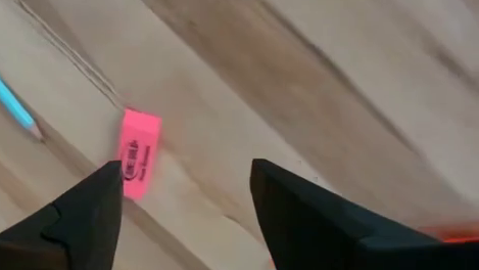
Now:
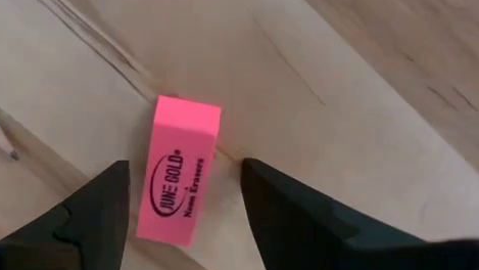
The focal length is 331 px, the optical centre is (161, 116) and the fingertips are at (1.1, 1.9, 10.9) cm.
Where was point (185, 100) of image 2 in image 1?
[140, 113]
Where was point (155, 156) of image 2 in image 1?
[123, 143]
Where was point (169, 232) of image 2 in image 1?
[130, 190]
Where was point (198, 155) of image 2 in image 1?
[147, 144]
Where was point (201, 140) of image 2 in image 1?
[149, 135]
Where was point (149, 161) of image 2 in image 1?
[120, 145]
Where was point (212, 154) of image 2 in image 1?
[155, 144]
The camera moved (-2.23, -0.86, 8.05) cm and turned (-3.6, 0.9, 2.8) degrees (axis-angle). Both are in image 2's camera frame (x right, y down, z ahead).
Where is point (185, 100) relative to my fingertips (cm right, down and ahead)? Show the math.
Match in image 1: (140, 113)
Lens distortion: small
With the camera's turn undone = (140, 113) rotated by (3.6, -0.9, -2.8) degrees = (134, 93)
Parallax in x = 134 - 185 = -51 px
Pixels from centre = 134 - 161 = -27 px
Depth = (focal length * move right - pixels from centre * move ahead) / parallax = (331 * (-2.23) - (-27) * 8.05) / (-51) = (-738.13 - (-217.35)) / (-51) = -520.78 / (-51) = 10.2 cm
Right of the camera = (x - centre x) * depth / focal length = (185 - 161) * 10.2 / 331 = 0.7 cm
Down from the camera = (y - centre y) * depth / focal length = (100 - 116) * 10.2 / 331 = -0.5 cm
From the fingertips = (right, down, depth) - fingertips = (0.7, -0.5, 10.2) - (1.1, 1.9, 10.9) = (-0.4, -2.4, -0.7) cm
Between the fingers? no
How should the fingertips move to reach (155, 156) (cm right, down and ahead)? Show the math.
Match in image 1: (123, 143)
Lens distortion: small
With the camera's turn undone = (123, 143) rotated by (3.6, -0.9, -2.8) degrees = (119, 124)
Parallax in x = 119 - 155 = -36 px
Pixels from centre = 119 - 161 = -42 px
Depth = (focal length * move right - pixels from centre * move ahead) / parallax = (331 * (-2.23) - (-42) * 8.05) / (-36) = (-738.13 - (-338.1)) / (-36) = -400.03 / (-36) = 11.1 cm
Right of the camera = (x - centre x) * depth / focal length = (155 - 161) * 11.1 / 331 = -0.2 cm
Down from the camera = (y - centre y) * depth / focal length = (156 - 116) * 11.1 / 331 = 1.3 cm
From the fingertips = (right, down, depth) - fingertips = (-0.2, 1.3, 11.1) - (1.1, 1.9, 10.9) = (-1.3, -0.6, 0.2) cm
Between the fingers? yes
